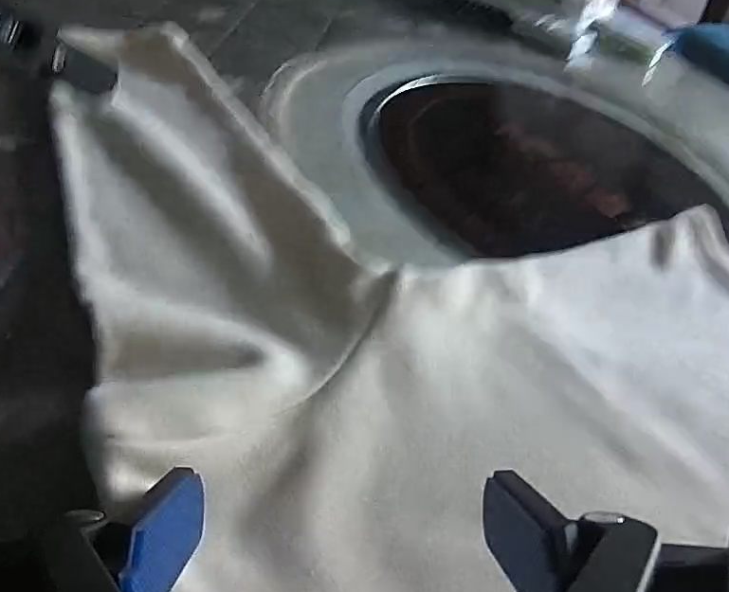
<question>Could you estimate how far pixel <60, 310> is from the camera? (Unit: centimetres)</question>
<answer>About 21.2 centimetres.</answer>
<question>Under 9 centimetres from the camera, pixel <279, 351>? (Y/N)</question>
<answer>N.</answer>
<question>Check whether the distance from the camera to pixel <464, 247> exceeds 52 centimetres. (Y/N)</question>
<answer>N.</answer>
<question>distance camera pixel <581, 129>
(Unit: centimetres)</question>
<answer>About 41.9 centimetres.</answer>
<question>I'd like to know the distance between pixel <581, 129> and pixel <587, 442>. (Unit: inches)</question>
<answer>About 10.3 inches.</answer>
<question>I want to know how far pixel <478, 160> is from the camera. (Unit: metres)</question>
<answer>About 0.353 metres.</answer>
